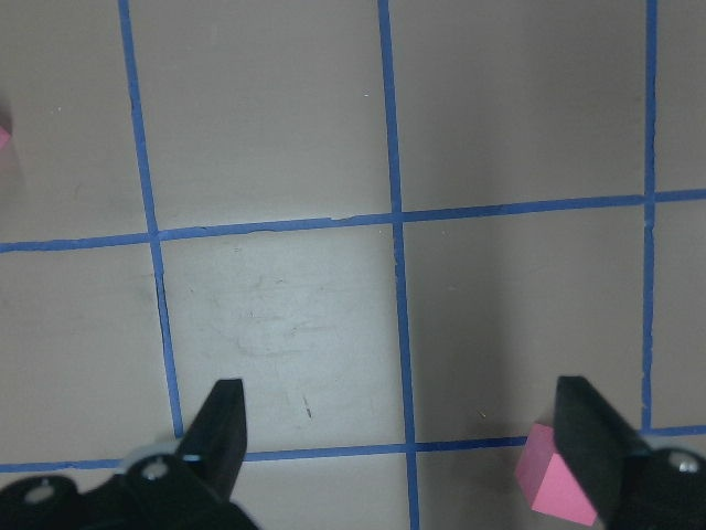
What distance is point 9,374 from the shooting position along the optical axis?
0.523 m

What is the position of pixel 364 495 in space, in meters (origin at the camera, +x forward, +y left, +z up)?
(0.535, -0.003, -0.241)

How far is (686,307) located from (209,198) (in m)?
0.472

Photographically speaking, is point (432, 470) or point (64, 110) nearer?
point (64, 110)

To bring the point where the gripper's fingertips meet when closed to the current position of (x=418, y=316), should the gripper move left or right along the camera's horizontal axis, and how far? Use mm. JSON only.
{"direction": "right", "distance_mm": 44}

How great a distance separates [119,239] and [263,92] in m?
0.198

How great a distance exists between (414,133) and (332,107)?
7.9 centimetres

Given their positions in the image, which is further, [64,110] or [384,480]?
[384,480]

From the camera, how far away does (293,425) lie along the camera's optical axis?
0.526m

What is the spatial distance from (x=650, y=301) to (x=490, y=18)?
1.008ft

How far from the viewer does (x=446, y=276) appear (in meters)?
0.499

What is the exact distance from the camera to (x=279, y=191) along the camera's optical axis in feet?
1.608

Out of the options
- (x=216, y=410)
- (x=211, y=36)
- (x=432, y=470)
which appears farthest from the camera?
(x=432, y=470)

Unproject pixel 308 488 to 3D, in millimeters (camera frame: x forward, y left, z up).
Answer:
(536, 56, -234)

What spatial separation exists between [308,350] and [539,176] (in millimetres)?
279

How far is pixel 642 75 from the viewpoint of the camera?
1.535 feet

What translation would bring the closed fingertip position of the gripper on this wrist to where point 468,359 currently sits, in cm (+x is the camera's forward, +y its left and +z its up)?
(35.2, -9.4, -5.7)

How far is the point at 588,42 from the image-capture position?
1.525ft

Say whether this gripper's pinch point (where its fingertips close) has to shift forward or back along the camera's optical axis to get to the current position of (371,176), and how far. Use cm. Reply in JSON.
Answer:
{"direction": "forward", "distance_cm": 32.7}

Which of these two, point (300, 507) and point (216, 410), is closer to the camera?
point (216, 410)

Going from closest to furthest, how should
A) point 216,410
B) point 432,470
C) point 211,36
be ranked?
1. point 216,410
2. point 211,36
3. point 432,470

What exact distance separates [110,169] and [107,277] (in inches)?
4.14

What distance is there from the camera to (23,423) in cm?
53.1

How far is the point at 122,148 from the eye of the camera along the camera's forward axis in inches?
19.15

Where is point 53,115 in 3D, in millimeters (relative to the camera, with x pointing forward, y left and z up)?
(483, 289, 138)

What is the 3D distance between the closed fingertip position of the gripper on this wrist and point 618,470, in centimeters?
6.7

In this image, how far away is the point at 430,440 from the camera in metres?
0.524
